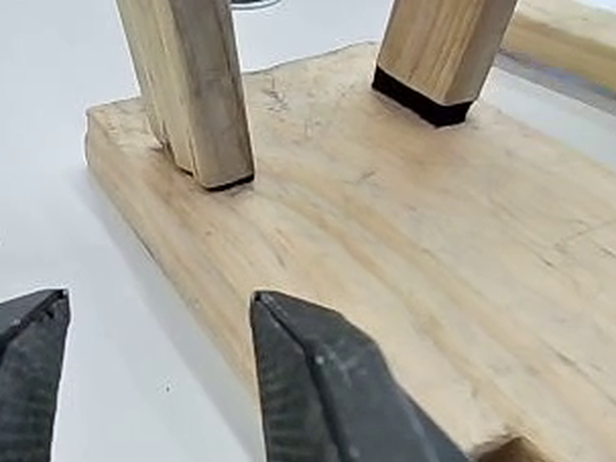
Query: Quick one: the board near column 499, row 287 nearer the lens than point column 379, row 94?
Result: yep
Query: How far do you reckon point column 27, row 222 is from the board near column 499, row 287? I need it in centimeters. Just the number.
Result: 14.9
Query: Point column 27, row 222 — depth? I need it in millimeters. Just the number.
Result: 202
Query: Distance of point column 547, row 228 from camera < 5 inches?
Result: nope
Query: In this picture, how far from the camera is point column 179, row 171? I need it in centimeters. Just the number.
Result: 19.3
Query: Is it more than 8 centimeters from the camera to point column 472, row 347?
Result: yep
